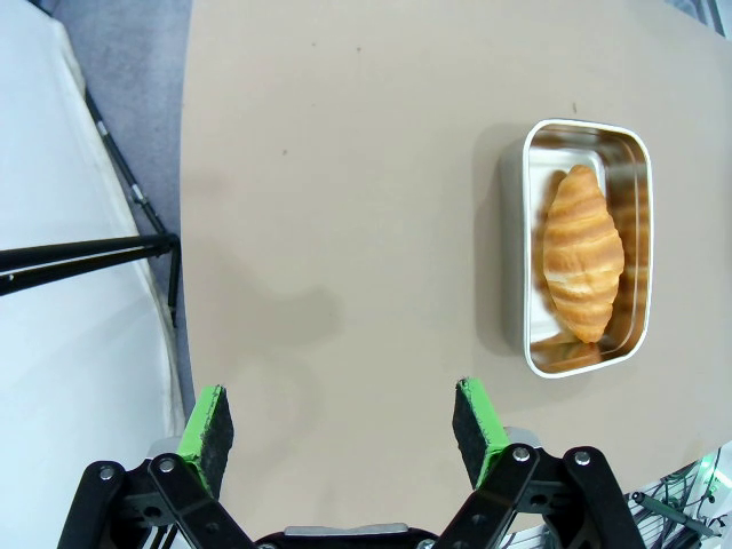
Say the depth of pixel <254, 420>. The depth is 12.2 in.
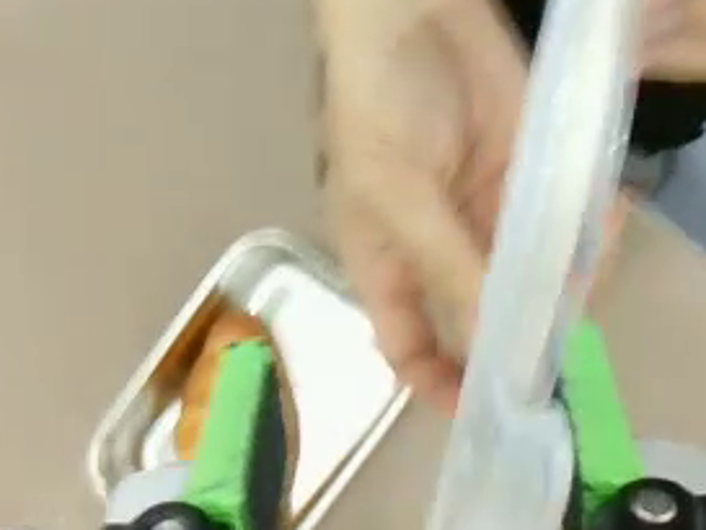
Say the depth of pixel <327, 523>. The depth is 21.7 in.
